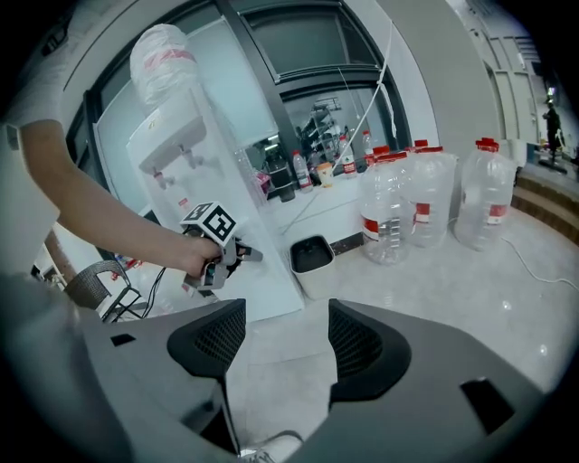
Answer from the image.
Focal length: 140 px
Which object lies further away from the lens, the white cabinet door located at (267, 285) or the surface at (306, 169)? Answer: The surface at (306, 169).
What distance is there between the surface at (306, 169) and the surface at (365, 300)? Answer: 67.4cm.
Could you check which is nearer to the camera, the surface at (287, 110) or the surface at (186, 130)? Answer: The surface at (186, 130).
